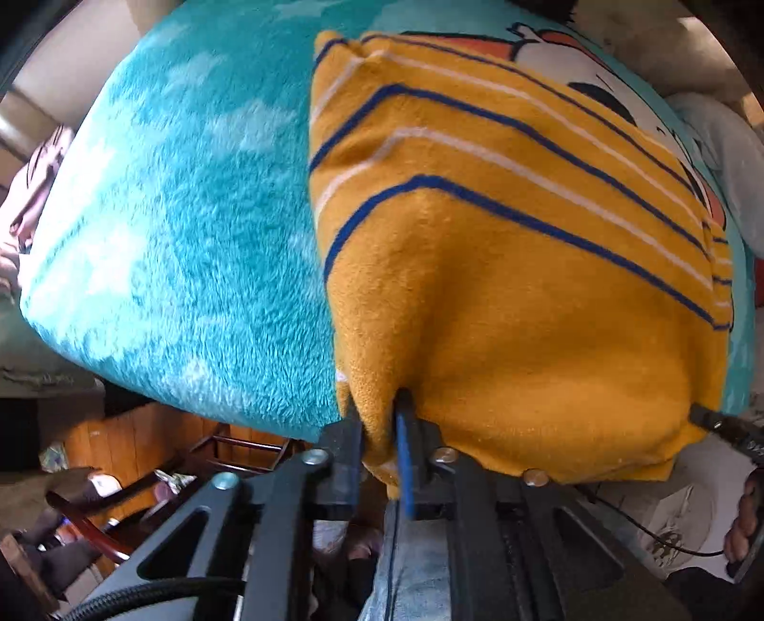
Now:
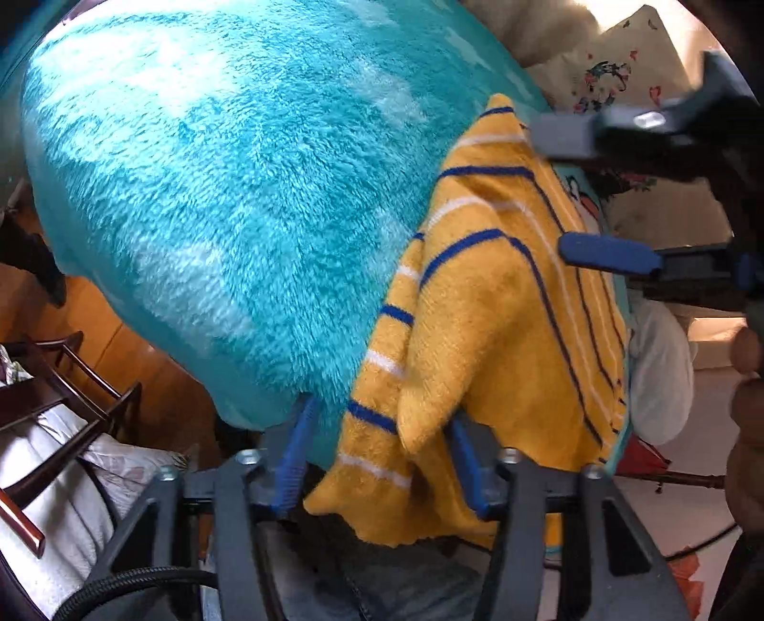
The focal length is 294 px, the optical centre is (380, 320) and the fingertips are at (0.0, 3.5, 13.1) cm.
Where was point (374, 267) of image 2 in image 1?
[312, 292]
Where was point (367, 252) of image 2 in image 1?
[301, 284]
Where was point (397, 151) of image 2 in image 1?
[280, 171]
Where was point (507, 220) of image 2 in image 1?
[396, 163]
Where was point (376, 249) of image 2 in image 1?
[306, 275]
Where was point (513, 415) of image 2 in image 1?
[523, 365]
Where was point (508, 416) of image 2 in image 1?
[515, 370]
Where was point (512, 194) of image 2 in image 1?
[387, 128]
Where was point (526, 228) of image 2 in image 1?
[423, 152]
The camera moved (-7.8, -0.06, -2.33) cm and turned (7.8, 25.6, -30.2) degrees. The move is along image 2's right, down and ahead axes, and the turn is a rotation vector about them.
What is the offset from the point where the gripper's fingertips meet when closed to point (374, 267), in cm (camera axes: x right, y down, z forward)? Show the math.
Match in image 1: (312, 292)
Lens distortion: small
With the camera's turn undone = (312, 292) rotated by (-7.8, -25.6, 30.2) degrees = (175, 253)
Parallax in x = 175 - 374 = -199 px
Pixels from centre = 175 - 380 = -205 px
Depth = (focal length · move right - pixels from centre · move ahead) / parallax = (294 · (-7.8) - (-205) · (-2.33)) / (-199) = (-2293.2 - 477.65) / (-199) = -2770.85 / (-199) = 13.9 cm
Right of the camera = (x - centre x) · depth / focal length = (374 - 380) · 13.9 / 294 = -0.3 cm
Down from the camera = (y - centre y) · depth / focal length = (267 - 320) · 13.9 / 294 = -2.5 cm
Offset = (right, down, depth) - fingertips = (-0.3, -2.5, 13.9) - (0.0, 3.5, 13.1) = (-0.3, -6.0, 0.8) cm
If I closed now, would that point be between the fingertips? no
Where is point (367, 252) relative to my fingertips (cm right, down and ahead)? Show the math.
Match in image 1: (301, 284)
Lens distortion: small
With the camera's turn undone = (301, 284) rotated by (-7.8, -25.6, 30.2) degrees = (167, 238)
Parallax in x = 167 - 367 = -200 px
Pixels from centre = 167 - 380 = -213 px
Depth = (focal length · move right - pixels from centre · move ahead) / parallax = (294 · (-7.8) - (-213) · (-2.33)) / (-200) = (-2293.2 - 496.29) / (-200) = -2789.49 / (-200) = 13.9 cm
Right of the camera = (x - centre x) · depth / focal length = (367 - 380) · 13.9 / 294 = -0.6 cm
Down from the camera = (y - centre y) · depth / focal length = (252 - 320) · 13.9 / 294 = -3.2 cm
Offset = (right, down, depth) - fingertips = (-0.6, -3.2, 13.9) - (0.0, 3.5, 13.1) = (-0.6, -6.7, 0.8) cm
If I closed now, would that point be between the fingertips? no
